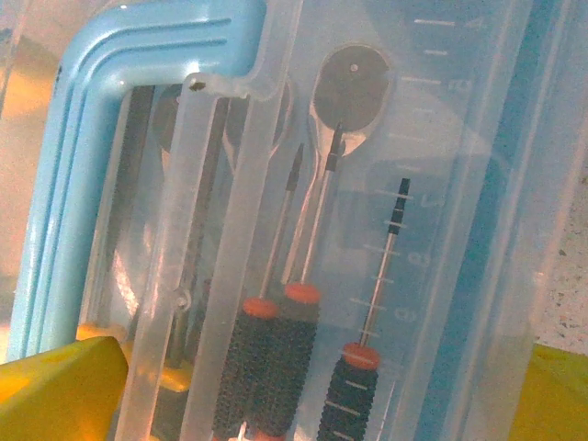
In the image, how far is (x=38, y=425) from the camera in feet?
0.21

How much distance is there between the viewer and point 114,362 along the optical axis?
90 millimetres

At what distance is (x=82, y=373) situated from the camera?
0.08 metres

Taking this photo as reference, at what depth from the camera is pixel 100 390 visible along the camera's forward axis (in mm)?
84

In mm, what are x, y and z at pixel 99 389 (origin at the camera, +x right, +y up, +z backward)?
(-46, -39, -84)

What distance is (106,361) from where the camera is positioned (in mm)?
86

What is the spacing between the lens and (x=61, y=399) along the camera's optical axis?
0.07 metres

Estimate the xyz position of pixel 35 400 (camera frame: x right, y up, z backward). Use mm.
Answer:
(-47, -32, -65)

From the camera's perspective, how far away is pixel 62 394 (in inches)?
2.81

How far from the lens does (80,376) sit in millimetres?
77

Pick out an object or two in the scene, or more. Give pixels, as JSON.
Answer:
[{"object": "blue handle", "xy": [101, 119]}]
